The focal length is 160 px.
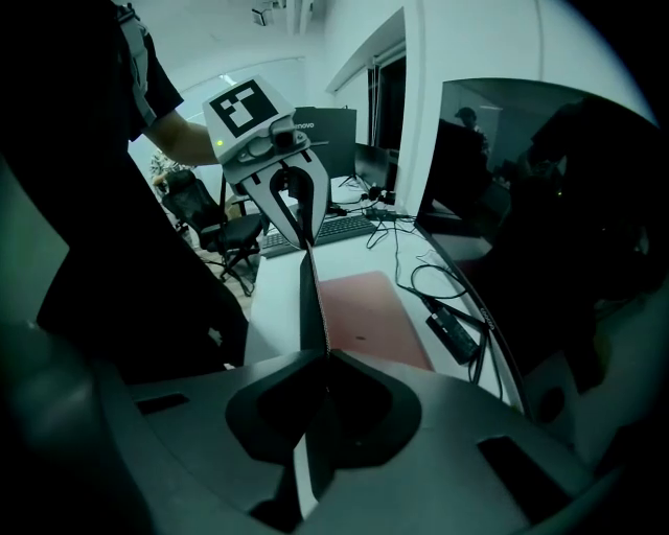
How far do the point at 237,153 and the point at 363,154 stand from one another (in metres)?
1.03

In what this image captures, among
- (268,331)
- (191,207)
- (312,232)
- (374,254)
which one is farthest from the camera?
(191,207)

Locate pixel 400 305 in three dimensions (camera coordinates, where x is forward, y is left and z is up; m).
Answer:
(0.361, -0.165, -0.083)

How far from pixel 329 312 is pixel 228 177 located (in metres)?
0.32

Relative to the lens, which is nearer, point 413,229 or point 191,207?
point 413,229

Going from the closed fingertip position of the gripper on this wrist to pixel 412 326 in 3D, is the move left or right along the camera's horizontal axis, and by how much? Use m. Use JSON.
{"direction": "right", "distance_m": 0.186}

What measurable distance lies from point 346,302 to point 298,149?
32.1 centimetres

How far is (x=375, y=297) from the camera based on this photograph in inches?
15.04

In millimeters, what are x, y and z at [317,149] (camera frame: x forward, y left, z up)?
(525, 60, 476)

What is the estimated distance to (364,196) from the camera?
0.73 meters

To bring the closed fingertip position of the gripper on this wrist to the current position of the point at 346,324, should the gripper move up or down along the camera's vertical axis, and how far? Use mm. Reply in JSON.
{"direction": "down", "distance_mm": 65}

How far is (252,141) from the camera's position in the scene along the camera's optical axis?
12.5 cm

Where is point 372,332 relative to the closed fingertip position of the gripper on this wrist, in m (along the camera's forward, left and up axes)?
(0.215, -0.093, -0.079)

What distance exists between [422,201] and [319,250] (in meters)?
0.34

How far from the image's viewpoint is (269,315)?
0.37m

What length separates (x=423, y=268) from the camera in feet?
1.45

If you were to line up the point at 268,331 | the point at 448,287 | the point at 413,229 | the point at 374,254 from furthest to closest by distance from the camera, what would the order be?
1. the point at 413,229
2. the point at 374,254
3. the point at 448,287
4. the point at 268,331

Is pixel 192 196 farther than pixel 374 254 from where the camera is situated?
Yes

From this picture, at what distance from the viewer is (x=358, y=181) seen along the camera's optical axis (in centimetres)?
103.8

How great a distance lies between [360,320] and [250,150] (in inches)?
13.80

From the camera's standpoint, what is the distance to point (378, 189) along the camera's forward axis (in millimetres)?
745

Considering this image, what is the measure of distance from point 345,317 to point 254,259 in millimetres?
1609

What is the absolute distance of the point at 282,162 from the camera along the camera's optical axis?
15.4 cm

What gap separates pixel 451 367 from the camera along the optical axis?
249 millimetres

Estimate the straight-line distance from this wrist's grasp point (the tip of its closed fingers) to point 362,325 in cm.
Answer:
24.9

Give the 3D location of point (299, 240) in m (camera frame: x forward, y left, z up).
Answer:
(0.170, 0.037, 0.034)
